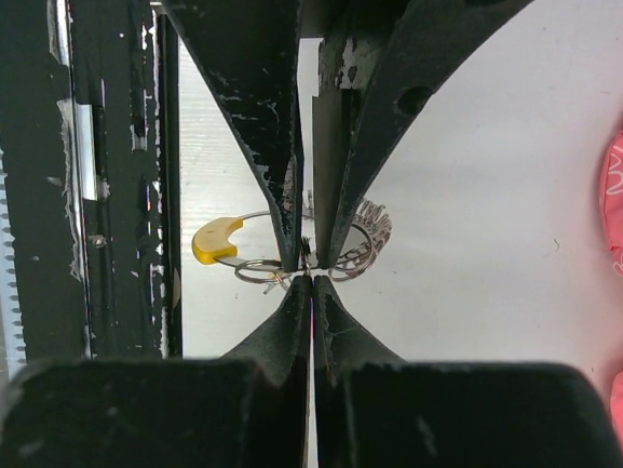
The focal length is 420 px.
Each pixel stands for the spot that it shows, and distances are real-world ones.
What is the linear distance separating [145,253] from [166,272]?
0.073 ft

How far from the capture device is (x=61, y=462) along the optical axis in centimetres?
3.0

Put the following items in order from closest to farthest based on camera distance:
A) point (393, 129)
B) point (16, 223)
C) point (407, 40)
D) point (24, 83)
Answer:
point (407, 40) < point (393, 129) < point (24, 83) < point (16, 223)

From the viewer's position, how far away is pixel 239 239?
0.332 meters

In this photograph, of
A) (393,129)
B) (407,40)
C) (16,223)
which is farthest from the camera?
(16,223)

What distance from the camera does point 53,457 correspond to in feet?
0.100

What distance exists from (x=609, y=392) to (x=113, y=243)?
44.7cm

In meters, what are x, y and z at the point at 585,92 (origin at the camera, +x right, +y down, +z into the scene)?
(0.211, -0.109, 0.318)

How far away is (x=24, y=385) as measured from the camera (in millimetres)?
35

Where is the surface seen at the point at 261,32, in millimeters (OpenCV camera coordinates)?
(-8, -31, 65)

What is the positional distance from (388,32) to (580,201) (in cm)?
33.5

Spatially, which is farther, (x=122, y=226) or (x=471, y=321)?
(x=471, y=321)

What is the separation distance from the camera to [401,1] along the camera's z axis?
0.066 meters

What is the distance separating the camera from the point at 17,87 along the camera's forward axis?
0.977 feet

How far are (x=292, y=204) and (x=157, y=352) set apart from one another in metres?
0.278

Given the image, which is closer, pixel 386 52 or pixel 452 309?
pixel 386 52

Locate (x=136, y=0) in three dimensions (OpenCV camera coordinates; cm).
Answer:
(-12.1, -16.2, 29.2)

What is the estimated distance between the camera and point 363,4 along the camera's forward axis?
0.087 metres

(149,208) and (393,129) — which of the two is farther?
(149,208)

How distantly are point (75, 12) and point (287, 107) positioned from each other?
28.7cm

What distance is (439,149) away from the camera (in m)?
0.323

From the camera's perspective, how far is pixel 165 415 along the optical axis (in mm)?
32

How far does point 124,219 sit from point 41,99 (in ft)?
0.329
